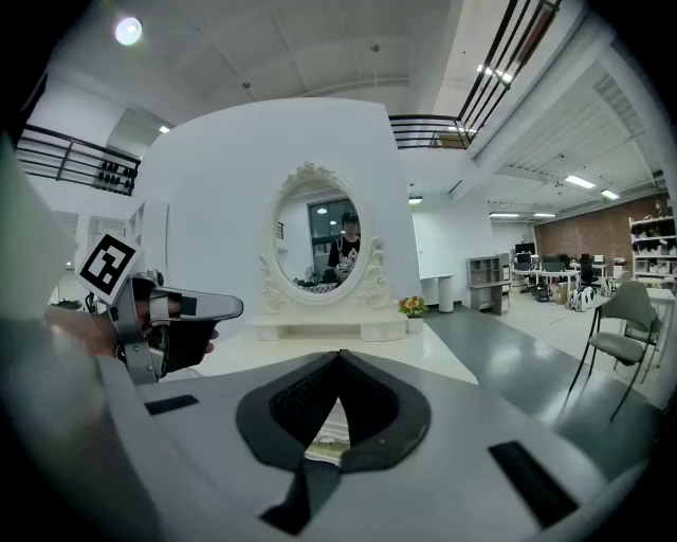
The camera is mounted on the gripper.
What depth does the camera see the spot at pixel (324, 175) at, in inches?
27.1 inches
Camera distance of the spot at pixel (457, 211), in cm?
290.0 centimeters
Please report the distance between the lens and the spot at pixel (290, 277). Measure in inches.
30.5 inches
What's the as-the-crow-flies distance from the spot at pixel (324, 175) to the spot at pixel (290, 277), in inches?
20.7 inches
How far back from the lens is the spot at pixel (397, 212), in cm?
67.6 centimeters
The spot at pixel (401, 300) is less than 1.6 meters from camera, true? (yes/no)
yes
